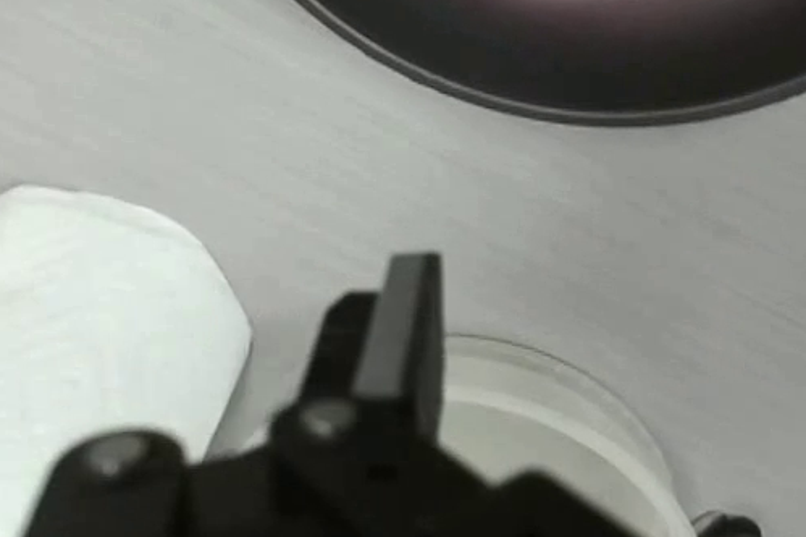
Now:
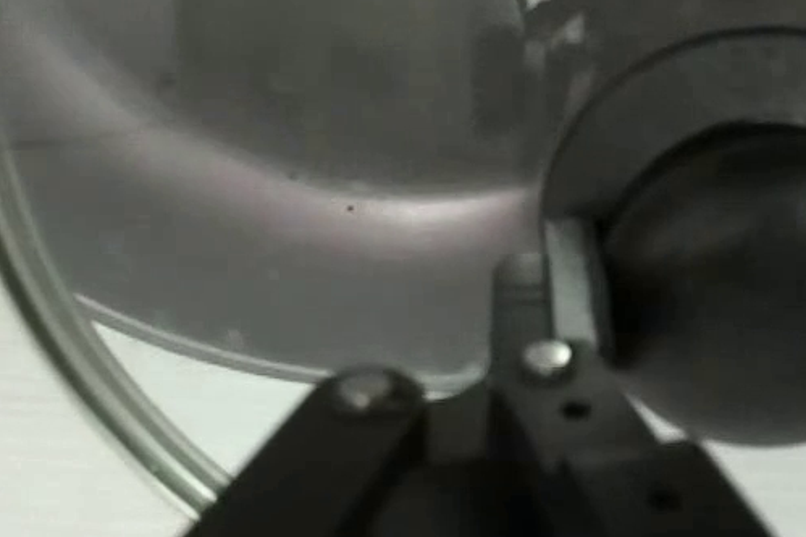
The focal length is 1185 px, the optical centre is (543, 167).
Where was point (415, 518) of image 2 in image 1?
on the gripper
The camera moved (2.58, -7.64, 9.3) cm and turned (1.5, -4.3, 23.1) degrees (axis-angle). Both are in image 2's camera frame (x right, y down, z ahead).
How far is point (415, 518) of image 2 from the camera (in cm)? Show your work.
Same point in image 1: it moves with the camera, so can't triangulate
Depth ≈ 11.3 cm
